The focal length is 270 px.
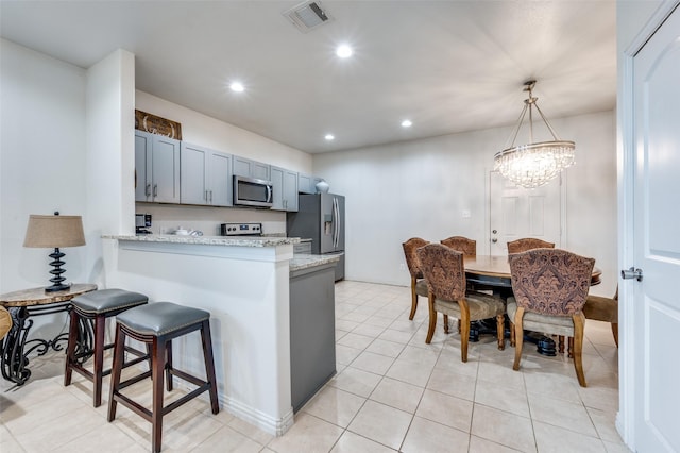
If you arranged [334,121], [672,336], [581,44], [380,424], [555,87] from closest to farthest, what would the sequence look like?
[672,336] < [380,424] < [581,44] < [555,87] < [334,121]

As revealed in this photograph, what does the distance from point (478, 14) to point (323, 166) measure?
4.19 m

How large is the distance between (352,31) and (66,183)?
9.53 ft

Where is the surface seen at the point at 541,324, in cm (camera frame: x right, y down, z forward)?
(155, 76, 208)

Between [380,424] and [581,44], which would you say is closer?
[380,424]

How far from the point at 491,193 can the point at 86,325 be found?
5.22 meters

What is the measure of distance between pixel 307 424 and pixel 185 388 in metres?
0.97

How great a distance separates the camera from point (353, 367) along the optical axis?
88.8 inches

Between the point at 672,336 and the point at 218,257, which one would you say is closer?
the point at 672,336

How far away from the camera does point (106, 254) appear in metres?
2.46

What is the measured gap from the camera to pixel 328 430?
156 cm

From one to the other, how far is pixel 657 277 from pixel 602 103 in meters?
3.47

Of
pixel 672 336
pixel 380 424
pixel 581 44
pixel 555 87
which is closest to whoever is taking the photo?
pixel 672 336

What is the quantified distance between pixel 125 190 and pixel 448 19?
116 inches

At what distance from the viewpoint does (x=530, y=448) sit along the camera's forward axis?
4.69 feet

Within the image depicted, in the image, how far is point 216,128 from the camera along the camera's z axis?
12.9 feet

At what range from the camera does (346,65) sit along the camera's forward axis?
258cm

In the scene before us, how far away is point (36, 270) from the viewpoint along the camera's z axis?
93.7 inches

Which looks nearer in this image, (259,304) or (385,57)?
(259,304)

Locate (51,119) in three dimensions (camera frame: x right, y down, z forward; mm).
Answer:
(-2606, -965, 2441)

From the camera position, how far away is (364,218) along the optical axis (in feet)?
17.9

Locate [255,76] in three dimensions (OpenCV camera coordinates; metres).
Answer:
(-0.86, -1.54, 2.77)

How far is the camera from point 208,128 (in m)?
3.83
